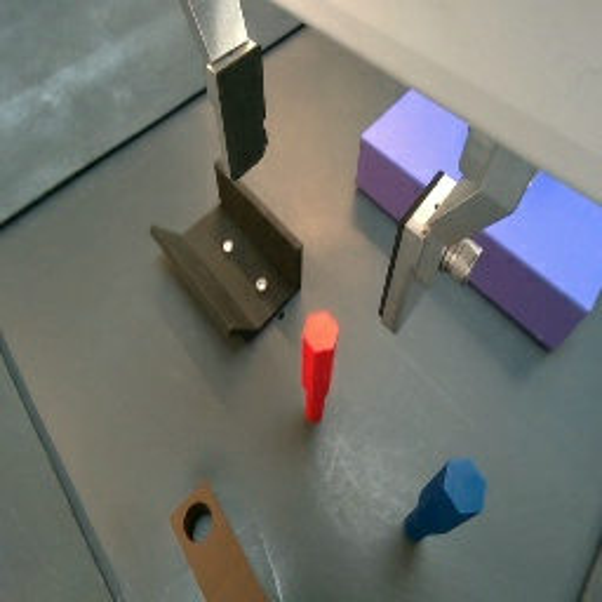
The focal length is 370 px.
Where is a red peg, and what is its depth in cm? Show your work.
Location: (318, 370)
Endpoints: (302, 366), (332, 366)
Size in pixels = 332 - 302 = 30 px
True size ≈ 2.0 cm
Distance from the camera = focal length × true size / size in pixels = 370 × 2.0 / 30 = 24.7 cm
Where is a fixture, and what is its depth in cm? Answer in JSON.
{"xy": [238, 266], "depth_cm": 36.5}
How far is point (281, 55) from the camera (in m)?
0.538
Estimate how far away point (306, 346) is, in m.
0.228
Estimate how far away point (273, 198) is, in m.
0.414
